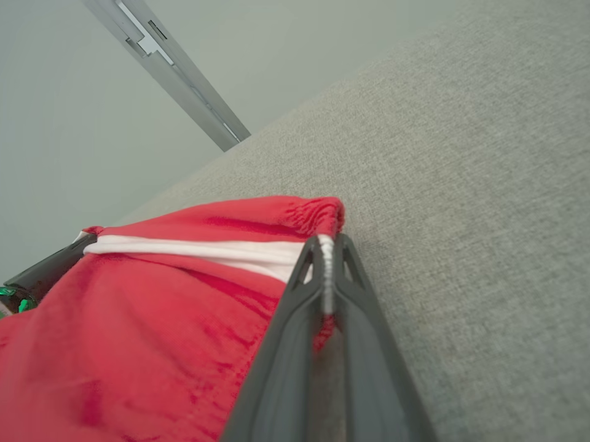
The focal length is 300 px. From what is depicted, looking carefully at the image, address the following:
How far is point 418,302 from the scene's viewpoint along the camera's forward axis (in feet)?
0.317

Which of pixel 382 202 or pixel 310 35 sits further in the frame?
pixel 310 35

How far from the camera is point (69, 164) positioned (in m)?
0.665

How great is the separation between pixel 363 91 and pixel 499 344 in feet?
0.641

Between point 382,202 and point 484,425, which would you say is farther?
point 382,202

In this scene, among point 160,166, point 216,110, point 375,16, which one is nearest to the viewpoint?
point 375,16

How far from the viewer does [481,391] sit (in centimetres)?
7.4

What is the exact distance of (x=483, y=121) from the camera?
0.430 ft

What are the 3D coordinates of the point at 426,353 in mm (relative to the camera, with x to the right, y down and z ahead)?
(39, 39, 86)

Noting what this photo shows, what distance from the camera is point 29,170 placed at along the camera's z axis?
2.190 ft

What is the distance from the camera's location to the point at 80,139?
63.1 centimetres

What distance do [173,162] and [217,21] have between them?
30.0 centimetres

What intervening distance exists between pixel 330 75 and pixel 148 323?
1.849 feet

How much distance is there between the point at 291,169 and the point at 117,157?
1.984 feet

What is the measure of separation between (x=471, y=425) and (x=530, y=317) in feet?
0.107

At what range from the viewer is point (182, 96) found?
23.30 inches

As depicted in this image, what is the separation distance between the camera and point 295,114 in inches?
10.90

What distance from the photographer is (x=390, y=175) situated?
142mm

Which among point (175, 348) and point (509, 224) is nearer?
point (509, 224)

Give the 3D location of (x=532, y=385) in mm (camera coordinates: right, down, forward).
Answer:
(58, 41, 69)

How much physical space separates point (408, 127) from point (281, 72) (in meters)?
0.484

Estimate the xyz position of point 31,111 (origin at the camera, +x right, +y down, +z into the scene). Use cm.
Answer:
(-49.7, -20.8, 58.8)

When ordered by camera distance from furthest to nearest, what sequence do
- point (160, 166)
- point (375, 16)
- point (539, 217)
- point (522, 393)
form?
1. point (160, 166)
2. point (375, 16)
3. point (539, 217)
4. point (522, 393)
